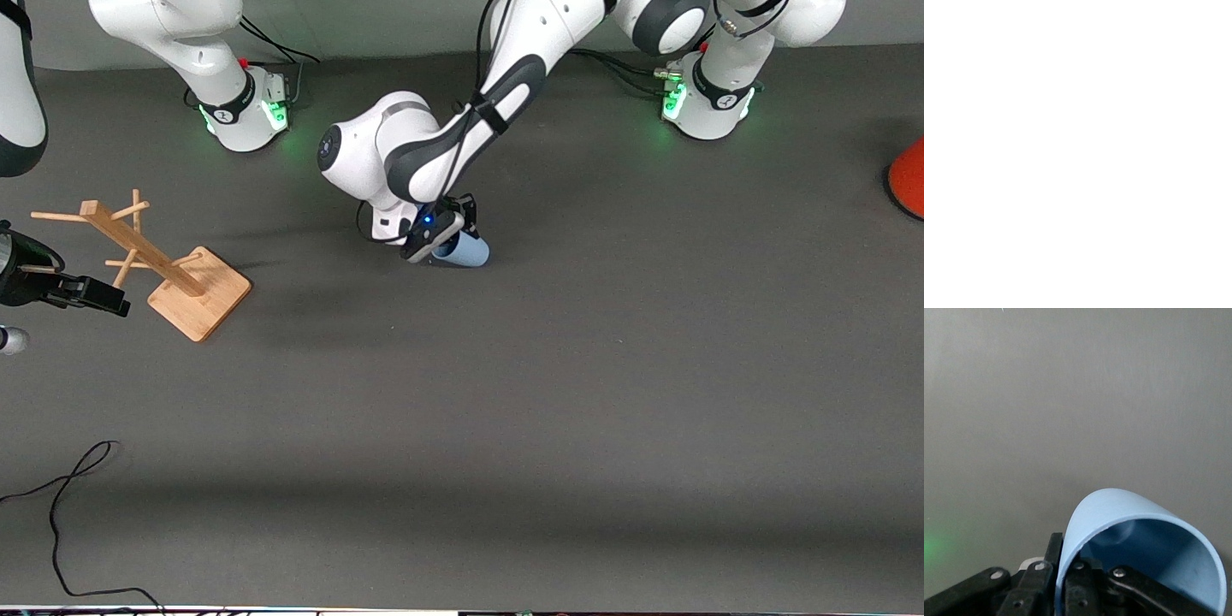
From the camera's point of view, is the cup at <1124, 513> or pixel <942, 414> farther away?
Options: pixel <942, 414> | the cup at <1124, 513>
pixel <942, 414>

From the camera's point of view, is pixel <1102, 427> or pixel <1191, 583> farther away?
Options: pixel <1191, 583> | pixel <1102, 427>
pixel <1102, 427>

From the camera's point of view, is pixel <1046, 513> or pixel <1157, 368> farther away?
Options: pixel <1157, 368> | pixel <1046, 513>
pixel <1046, 513>

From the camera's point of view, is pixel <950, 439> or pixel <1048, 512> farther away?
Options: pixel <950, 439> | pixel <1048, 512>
pixel <950, 439>

